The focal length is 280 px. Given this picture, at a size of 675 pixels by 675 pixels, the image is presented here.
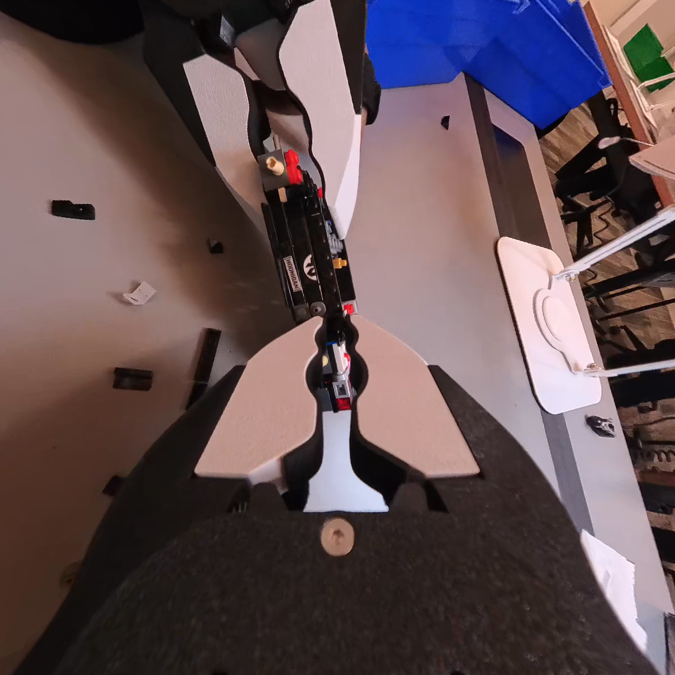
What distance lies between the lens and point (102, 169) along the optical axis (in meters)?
0.169

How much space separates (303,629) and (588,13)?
2.411 meters

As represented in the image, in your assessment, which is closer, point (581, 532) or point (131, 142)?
point (131, 142)

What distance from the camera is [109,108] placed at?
18.0cm

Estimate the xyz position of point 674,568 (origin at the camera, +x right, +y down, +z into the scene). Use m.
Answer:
(2.104, 1.443, 1.768)

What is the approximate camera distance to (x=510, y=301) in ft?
1.135

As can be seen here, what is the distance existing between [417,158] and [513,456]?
35.7 cm

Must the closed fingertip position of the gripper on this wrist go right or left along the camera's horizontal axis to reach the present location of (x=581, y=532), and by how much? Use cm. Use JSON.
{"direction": "right", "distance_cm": 25.0}

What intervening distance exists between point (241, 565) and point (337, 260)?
0.449ft

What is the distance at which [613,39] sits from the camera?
1412 millimetres

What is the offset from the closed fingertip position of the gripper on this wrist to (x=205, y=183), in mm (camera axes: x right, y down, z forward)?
(-92, -99, 53)

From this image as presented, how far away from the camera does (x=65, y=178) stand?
0.159 metres

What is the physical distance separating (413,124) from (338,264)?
0.301m

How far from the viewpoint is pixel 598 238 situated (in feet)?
8.046

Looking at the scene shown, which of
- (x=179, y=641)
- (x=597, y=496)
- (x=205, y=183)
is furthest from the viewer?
(x=597, y=496)

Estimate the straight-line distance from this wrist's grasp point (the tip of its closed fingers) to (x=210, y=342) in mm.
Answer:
81

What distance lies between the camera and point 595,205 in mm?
2070

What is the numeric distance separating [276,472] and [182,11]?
182mm

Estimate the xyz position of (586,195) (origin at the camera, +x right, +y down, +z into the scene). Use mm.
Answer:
(1977, -1128, 2247)

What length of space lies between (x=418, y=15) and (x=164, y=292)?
0.318 metres

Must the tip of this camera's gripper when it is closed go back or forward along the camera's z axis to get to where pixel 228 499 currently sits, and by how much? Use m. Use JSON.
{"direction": "back", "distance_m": 0.086}

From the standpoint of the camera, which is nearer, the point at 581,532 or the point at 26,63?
the point at 26,63

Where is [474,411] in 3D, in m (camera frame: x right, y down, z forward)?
(0.038, 0.021, 0.079)

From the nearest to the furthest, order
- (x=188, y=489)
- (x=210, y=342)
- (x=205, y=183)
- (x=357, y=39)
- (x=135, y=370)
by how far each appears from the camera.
(x=188, y=489), (x=357, y=39), (x=135, y=370), (x=210, y=342), (x=205, y=183)

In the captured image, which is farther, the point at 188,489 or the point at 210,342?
the point at 210,342

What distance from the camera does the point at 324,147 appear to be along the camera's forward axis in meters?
0.133

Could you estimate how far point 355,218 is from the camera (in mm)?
259
